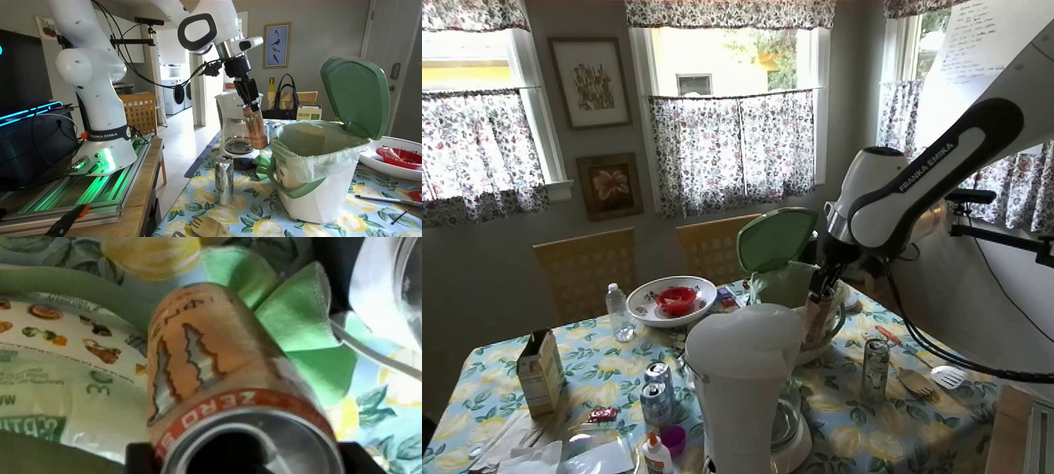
Question: Report the depth value at the surface at (290, 379). Measure in cm. Leave out the unit.
Answer: 16.5

Question: Report the depth value at the surface at (213, 390). Measure in cm. Leave out the unit.
Answer: 15.3

Question: Report the depth value at the can @ (217, 353). Measure in cm. Leave out the unit.
Answer: 18.1

